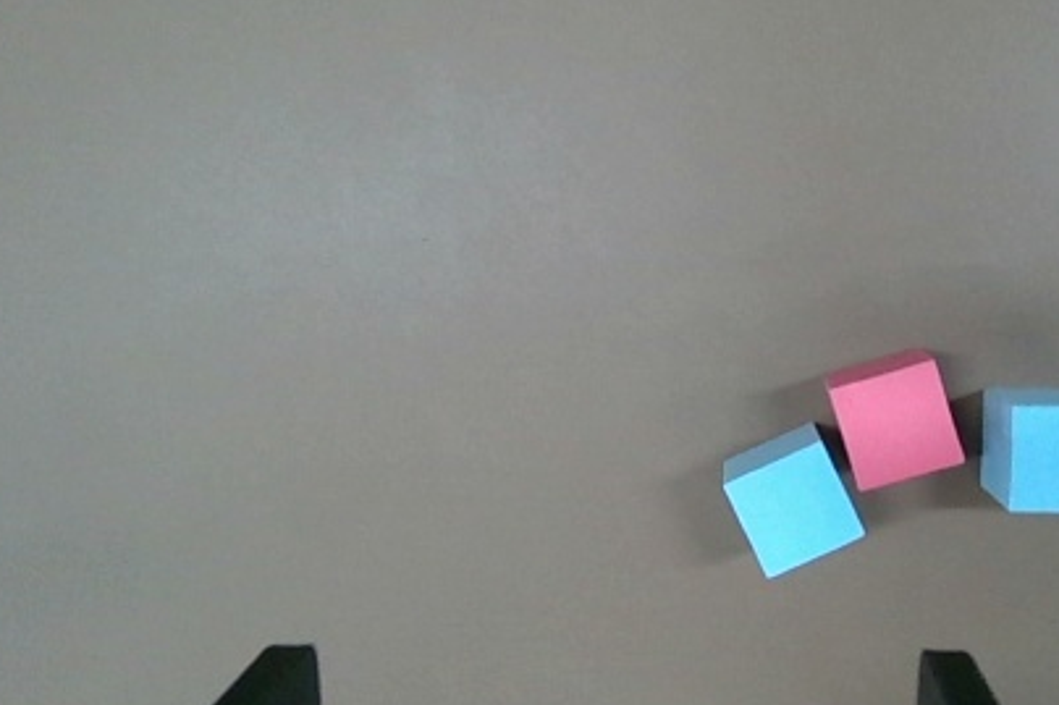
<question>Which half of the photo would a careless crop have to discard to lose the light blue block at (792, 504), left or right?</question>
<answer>right</answer>
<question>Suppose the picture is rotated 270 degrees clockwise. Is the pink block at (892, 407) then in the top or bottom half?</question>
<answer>top</answer>
